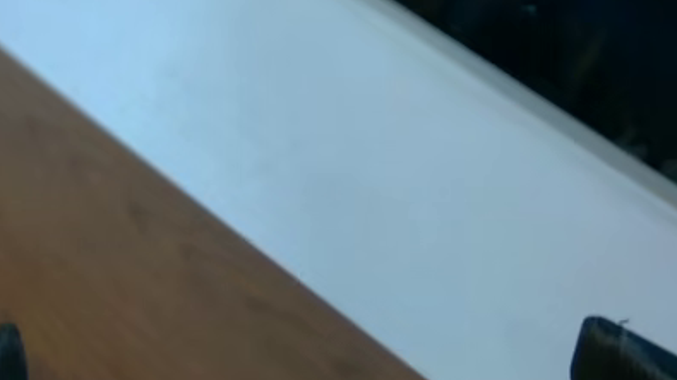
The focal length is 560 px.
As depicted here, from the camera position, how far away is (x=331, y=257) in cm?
76.9

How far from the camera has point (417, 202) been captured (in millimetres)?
711

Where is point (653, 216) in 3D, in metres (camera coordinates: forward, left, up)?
(0.638, -0.344, -0.028)

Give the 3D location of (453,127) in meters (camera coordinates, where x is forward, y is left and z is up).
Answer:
(0.674, -0.135, 0.075)

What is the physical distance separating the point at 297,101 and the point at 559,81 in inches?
12.57

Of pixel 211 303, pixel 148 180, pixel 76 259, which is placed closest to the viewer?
pixel 76 259

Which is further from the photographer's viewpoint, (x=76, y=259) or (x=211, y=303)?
(x=211, y=303)

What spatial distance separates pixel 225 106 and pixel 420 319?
388 mm

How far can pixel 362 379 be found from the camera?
0.70 m

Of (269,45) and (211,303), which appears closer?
(211,303)

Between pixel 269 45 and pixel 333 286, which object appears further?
pixel 333 286

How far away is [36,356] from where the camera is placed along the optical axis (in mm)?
480

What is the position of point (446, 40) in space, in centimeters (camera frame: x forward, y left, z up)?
(66.1, -12.6, 17.8)

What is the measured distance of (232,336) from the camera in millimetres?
633

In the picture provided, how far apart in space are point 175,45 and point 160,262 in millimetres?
305

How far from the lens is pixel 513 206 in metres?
0.68

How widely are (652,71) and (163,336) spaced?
610 millimetres

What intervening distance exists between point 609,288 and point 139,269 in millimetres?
544

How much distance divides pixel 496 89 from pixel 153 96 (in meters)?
0.47

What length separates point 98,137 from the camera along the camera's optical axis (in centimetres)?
79.3

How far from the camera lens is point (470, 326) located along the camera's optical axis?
2.412ft

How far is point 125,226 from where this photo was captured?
0.68m

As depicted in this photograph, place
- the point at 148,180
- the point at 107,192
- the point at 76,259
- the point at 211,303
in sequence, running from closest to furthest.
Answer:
the point at 76,259, the point at 211,303, the point at 107,192, the point at 148,180
